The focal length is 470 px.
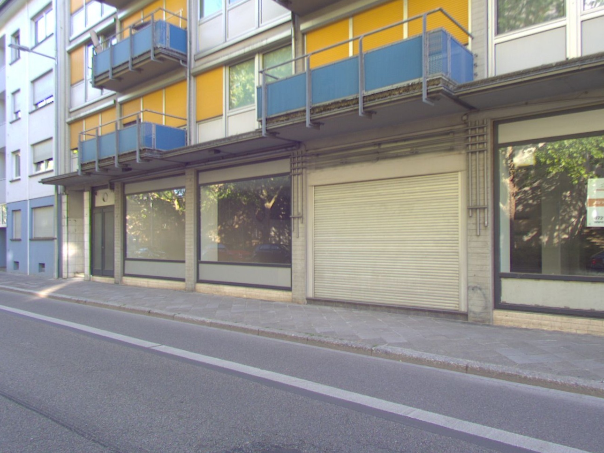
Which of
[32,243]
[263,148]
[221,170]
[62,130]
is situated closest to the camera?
[263,148]

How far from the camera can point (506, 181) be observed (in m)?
8.28

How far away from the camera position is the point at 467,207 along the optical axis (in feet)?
27.0

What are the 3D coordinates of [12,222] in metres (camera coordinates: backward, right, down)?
(-22.16, -14.03, -0.21)

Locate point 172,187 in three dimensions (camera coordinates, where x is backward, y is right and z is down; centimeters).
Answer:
(-1381, -386, -113)

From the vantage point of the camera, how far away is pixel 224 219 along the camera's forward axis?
1908 centimetres

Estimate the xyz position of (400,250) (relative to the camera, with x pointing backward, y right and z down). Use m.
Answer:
(-9.04, 1.87, 0.45)

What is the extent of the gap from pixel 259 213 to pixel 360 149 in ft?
37.7

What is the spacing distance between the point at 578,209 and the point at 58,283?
17689 mm

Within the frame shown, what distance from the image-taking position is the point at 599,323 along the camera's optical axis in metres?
7.00

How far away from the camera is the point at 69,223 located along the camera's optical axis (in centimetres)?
1818

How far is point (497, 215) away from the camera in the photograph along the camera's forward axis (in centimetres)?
794

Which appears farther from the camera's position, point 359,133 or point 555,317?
point 359,133

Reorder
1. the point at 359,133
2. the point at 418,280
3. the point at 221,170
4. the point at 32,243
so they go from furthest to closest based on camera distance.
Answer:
the point at 32,243 → the point at 221,170 → the point at 359,133 → the point at 418,280

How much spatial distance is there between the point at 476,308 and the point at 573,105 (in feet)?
11.3

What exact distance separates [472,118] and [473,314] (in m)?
3.26

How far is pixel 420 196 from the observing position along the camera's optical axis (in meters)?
8.82

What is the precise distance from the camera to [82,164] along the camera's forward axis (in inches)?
567

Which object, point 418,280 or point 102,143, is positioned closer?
point 418,280

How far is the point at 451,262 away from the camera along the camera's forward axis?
845 centimetres

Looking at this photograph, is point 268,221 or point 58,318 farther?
point 268,221

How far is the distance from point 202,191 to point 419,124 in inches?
266

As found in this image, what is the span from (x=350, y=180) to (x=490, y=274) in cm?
335
